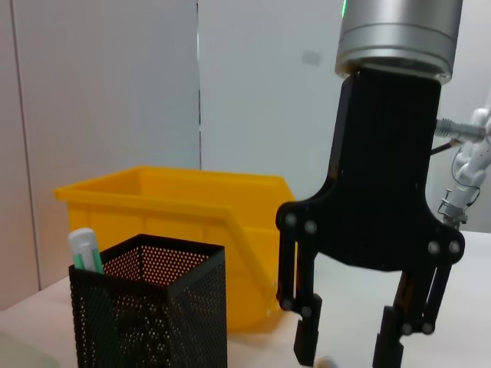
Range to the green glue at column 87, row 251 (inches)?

It's 11.0 inches away.

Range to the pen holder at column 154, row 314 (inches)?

It's 10.3 inches away.

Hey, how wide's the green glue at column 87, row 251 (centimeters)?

Around 1.4 centimeters across.

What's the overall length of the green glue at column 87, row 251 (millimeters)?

Around 26 millimeters long.

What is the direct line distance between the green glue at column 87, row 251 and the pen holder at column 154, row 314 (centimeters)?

5.7 centimeters or so.

